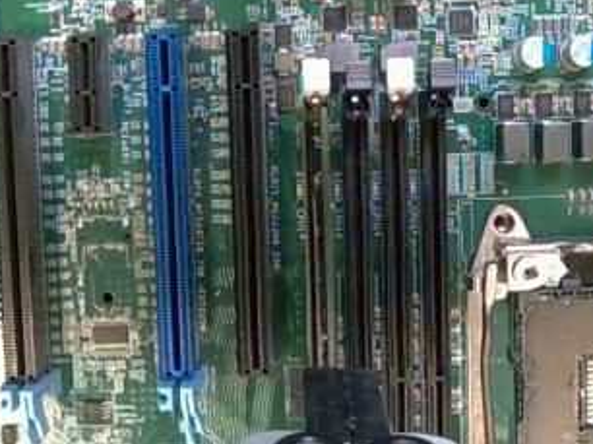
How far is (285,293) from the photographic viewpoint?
210 mm

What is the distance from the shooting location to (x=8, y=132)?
20.0 centimetres

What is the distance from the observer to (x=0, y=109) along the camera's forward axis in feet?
0.650

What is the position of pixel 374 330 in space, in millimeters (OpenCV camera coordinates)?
(21, 29, 209)

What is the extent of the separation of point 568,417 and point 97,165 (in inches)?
5.75

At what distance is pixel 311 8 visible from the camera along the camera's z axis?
0.661 ft

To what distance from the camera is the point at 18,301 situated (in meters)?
0.203

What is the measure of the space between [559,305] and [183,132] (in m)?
0.112

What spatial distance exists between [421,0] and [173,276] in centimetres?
9.9

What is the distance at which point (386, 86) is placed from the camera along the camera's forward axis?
0.191m

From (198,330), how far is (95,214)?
0.138ft

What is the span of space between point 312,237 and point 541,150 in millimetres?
65

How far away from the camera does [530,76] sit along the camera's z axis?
0.670ft

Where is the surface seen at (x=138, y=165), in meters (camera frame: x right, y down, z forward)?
(-0.043, -0.015, 0.206)

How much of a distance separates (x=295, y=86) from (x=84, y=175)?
6.2cm

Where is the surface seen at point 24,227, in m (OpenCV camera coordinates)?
(-0.072, 0.001, 0.201)

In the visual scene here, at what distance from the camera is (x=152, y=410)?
213 millimetres

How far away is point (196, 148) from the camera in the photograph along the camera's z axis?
205 millimetres
